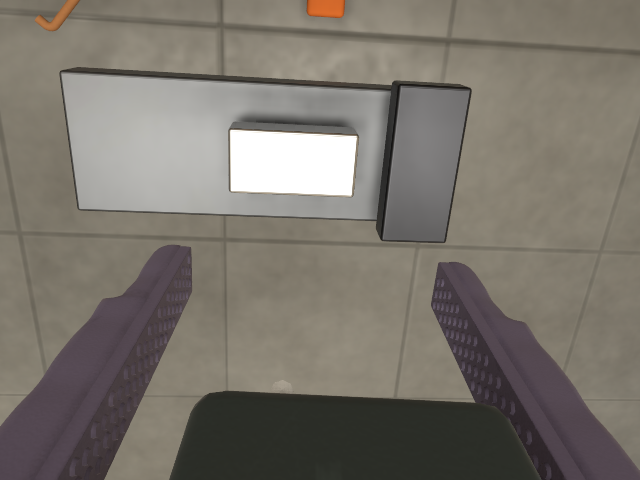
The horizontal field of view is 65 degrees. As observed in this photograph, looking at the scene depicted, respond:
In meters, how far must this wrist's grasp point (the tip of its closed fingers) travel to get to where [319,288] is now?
1.183

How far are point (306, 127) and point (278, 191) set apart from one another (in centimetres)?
3.9

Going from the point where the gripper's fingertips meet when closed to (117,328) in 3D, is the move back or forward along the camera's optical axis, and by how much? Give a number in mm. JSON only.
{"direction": "back", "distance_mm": 55}

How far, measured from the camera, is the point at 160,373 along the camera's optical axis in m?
1.423

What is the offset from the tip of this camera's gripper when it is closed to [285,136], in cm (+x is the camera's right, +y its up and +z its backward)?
(-1.6, 6.7, -9.8)

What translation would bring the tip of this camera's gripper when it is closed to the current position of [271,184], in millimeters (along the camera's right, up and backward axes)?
(-25, 43, -108)

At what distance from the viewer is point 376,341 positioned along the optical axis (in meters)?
1.424

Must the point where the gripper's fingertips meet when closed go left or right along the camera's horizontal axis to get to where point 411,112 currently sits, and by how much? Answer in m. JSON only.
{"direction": "right", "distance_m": 0.051}

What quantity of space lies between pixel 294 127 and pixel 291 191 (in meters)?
0.035

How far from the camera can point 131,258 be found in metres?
1.280

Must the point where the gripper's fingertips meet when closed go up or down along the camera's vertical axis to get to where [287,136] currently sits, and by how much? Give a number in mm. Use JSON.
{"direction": "up", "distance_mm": 67}

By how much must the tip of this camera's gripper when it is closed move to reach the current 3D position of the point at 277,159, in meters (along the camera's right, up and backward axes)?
(-0.021, 0.056, -0.103)

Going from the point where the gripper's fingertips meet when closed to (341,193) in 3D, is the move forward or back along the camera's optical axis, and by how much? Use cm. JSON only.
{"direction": "forward", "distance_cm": 11.3}

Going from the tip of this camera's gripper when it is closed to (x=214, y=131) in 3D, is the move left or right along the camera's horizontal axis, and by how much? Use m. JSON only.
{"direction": "left", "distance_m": 0.058}

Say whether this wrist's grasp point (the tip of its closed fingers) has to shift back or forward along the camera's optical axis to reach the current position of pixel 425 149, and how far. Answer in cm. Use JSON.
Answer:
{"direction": "forward", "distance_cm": 10.8}

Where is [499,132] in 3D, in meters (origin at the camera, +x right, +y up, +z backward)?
(0.432, 0.258, -1.207)

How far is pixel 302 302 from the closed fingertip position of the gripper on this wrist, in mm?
1203

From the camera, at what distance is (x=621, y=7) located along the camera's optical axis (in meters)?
1.113

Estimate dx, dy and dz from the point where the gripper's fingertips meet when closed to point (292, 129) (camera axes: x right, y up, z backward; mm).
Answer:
(-13, 72, -102)

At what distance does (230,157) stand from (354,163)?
2.64 inches
